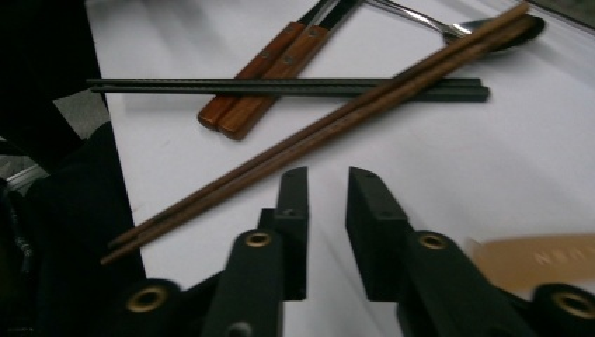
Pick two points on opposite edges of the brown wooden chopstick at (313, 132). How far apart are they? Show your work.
Physical size ≈ 1.2 cm
Edge pixels: (310, 125), (321, 145)
Apparent size = sqrt((321 - 310)^2 + (145 - 125)^2) = 23 px
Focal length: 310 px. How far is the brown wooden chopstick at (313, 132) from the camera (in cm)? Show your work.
Distance from the camera = focal length * physical size / apparent size = 310 * 1.2 / 23 = 16.2 cm
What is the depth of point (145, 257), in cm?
14.9
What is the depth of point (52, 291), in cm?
20.1
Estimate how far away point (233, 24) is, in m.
0.24
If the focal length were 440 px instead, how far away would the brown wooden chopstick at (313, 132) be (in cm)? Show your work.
Distance from the camera = focal length * physical size / apparent size = 440 * 1.2 / 23 = 23.0 cm
